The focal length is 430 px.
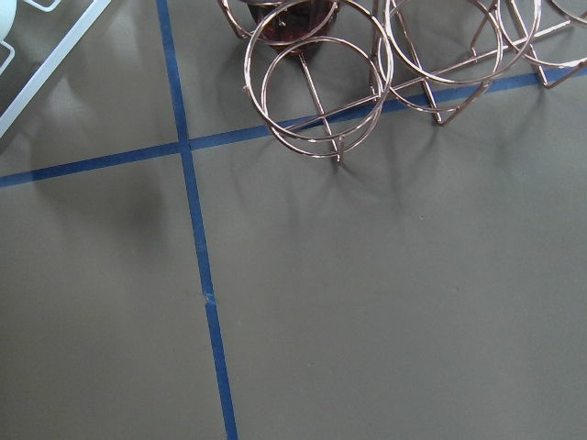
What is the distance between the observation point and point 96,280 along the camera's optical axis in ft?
1.26

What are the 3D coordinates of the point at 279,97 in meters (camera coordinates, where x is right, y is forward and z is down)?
(-0.013, 0.369, -0.108)

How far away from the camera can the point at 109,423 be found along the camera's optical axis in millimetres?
382

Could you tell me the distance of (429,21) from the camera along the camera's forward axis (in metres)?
0.36

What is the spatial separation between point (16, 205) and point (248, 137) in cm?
22.6

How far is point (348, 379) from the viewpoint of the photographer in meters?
0.36

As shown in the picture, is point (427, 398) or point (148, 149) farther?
point (148, 149)

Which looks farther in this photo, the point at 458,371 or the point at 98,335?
the point at 98,335

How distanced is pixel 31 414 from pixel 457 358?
0.38 metres

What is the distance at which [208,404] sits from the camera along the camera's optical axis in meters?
0.37

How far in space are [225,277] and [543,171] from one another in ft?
0.92

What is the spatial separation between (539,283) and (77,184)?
1.335 feet

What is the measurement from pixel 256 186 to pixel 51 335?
0.760 ft

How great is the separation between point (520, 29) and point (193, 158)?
293 millimetres

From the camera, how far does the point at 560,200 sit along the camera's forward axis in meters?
0.34

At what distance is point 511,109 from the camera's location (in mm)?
349

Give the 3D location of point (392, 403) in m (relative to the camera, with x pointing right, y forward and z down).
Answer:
(0.082, 0.356, 0.152)

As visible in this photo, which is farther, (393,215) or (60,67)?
(60,67)

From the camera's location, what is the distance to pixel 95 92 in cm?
38.6

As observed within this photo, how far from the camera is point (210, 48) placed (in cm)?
37.6

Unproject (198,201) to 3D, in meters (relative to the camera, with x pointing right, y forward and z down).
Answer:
(-0.084, 0.376, -0.019)
